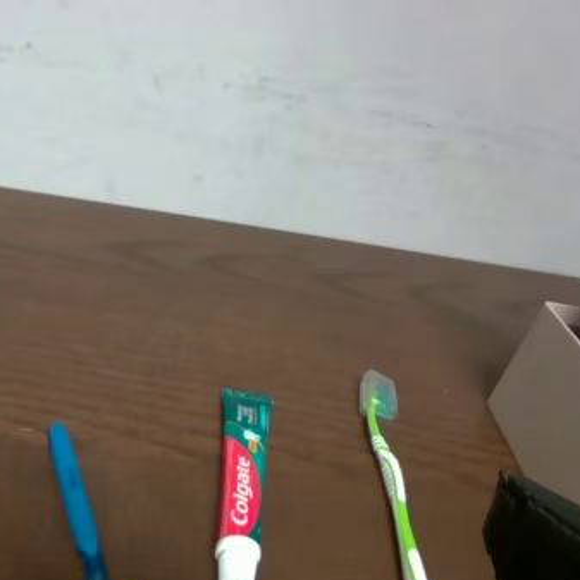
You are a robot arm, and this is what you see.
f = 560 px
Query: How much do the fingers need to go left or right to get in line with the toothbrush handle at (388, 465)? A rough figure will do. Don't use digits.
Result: Eleven centimetres right
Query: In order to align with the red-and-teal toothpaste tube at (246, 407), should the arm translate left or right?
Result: Right
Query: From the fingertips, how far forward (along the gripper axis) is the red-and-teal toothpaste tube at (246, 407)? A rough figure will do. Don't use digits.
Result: Twenty-two centimetres
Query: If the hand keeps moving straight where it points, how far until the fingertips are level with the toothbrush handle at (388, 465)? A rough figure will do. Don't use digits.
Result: Nineteen centimetres
